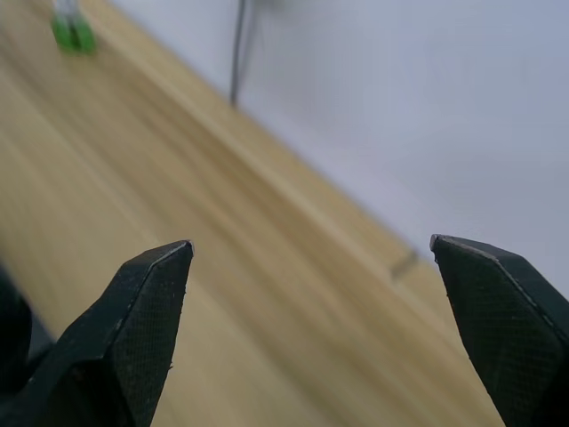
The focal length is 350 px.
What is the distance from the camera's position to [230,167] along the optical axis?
0.362 m

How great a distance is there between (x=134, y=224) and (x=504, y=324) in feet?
0.946

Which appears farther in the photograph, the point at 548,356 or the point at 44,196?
the point at 44,196

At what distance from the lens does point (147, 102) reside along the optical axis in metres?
0.396

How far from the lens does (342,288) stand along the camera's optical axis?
0.301 metres

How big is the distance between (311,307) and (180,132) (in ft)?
0.765

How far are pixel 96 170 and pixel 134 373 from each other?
0.308 meters

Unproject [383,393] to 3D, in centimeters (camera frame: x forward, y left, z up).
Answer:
(25.7, -7.5, -13.6)

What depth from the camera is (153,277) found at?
75mm

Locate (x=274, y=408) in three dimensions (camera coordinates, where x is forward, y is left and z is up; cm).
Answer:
(23.6, 0.6, -13.5)

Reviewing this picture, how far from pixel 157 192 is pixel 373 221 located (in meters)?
0.218

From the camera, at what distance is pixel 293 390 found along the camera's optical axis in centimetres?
24.5

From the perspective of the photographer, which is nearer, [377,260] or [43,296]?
[43,296]

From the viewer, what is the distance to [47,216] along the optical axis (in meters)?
0.291

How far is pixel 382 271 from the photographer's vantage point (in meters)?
0.324

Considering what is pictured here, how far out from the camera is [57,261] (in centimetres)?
27.1

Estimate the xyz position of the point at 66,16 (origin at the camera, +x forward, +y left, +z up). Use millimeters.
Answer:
(406, 256, 230)

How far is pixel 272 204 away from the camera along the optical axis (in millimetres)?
343

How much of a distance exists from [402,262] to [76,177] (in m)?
0.317

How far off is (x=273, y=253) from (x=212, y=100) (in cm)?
22.0

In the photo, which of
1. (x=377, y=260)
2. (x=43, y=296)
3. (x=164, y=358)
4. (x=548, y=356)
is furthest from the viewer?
(x=377, y=260)

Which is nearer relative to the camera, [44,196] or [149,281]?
[149,281]

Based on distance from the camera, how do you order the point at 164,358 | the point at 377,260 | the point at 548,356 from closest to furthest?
the point at 548,356 → the point at 164,358 → the point at 377,260
